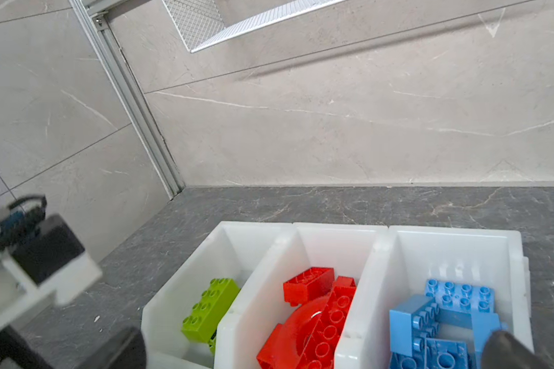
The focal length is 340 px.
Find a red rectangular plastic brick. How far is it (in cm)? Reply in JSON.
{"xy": [311, 284], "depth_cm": 36.8}
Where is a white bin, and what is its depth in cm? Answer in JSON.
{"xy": [392, 256], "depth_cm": 33.0}
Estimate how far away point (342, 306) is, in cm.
32.5
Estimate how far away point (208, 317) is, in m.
0.362
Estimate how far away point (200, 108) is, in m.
0.742
